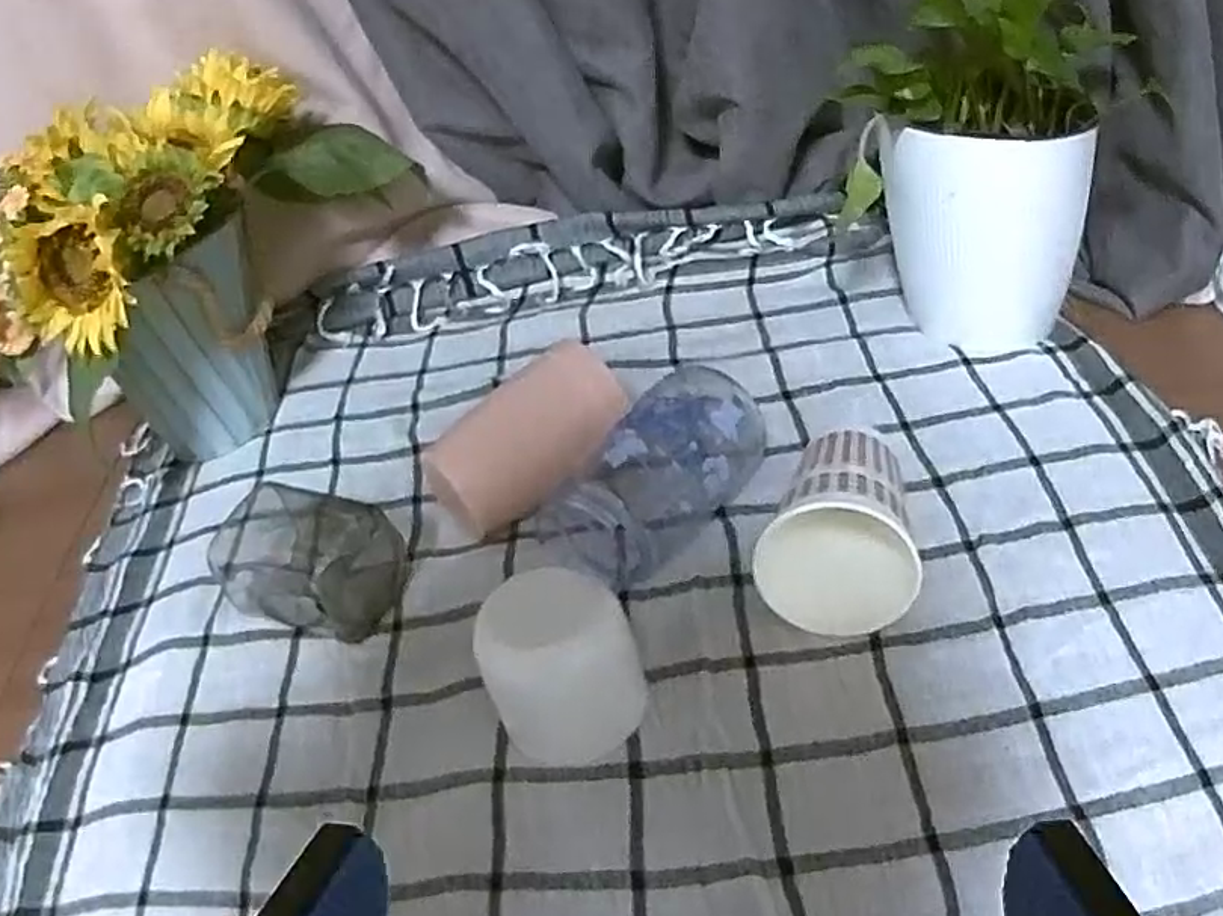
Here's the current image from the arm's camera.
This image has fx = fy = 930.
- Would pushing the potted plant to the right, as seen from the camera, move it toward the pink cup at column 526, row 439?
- No
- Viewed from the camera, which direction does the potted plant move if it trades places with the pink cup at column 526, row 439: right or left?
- Left
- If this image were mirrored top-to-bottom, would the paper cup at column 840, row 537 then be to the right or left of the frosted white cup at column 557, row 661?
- Right
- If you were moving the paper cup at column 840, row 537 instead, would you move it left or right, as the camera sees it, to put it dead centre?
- Left
